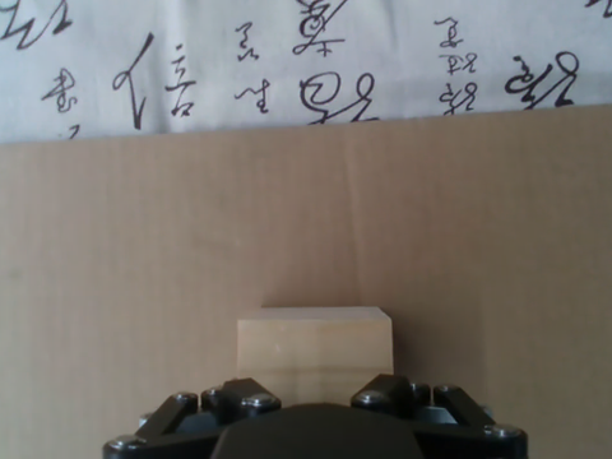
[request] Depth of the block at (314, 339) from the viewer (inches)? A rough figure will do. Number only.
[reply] 8
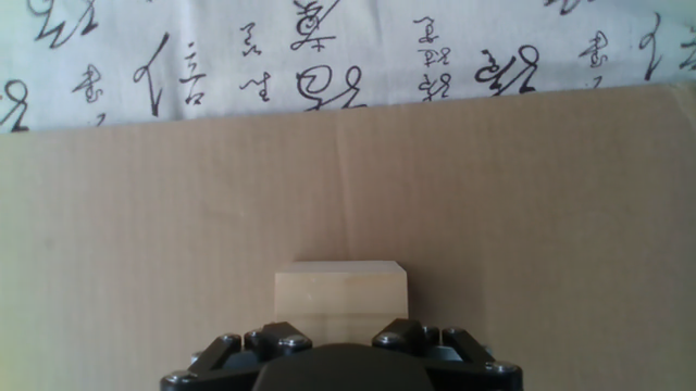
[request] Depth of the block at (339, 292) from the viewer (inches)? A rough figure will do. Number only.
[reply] 7
